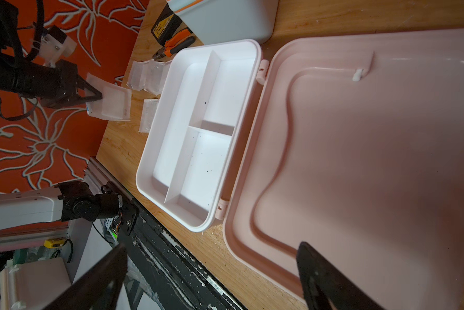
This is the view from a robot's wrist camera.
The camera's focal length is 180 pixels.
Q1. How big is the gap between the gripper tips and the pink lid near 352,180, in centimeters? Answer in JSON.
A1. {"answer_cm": 14.6}

